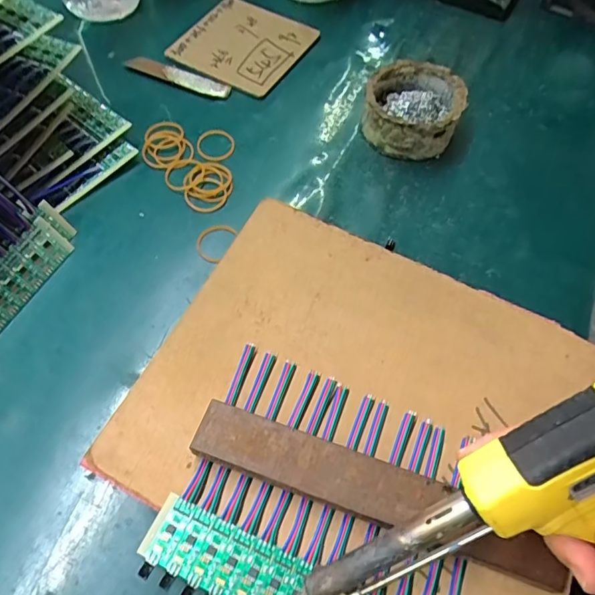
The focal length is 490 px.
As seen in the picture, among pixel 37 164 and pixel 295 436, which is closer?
pixel 295 436

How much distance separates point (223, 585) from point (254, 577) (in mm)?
16

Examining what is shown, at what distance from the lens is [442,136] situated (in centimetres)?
40.5

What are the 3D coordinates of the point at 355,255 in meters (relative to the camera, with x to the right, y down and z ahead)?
(0.041, -0.030, 0.348)

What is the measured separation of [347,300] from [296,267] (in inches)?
1.70

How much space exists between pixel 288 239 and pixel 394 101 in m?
0.192

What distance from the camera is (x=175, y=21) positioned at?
1.961 ft

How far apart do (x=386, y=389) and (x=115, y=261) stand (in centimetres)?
21.5

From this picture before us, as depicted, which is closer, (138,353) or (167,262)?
(138,353)

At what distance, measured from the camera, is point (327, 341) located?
0.314m

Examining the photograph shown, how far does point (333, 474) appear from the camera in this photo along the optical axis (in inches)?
10.13

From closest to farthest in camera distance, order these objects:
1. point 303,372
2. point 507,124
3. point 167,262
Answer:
point 303,372 → point 167,262 → point 507,124

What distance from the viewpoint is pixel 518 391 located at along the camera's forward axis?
0.302m

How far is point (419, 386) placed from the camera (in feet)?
0.989

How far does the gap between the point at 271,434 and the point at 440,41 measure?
469 millimetres

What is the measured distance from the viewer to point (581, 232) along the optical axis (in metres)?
0.387

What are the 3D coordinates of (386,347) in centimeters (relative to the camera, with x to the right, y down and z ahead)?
(5.7, 3.2, 31.3)

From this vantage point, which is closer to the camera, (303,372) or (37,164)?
(303,372)

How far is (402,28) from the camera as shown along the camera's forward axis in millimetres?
576

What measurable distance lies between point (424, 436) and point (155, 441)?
15.6cm

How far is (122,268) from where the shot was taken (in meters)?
0.359

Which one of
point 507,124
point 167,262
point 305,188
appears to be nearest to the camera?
point 167,262

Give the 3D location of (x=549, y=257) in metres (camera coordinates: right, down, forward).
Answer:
(0.191, -0.031, 0.371)
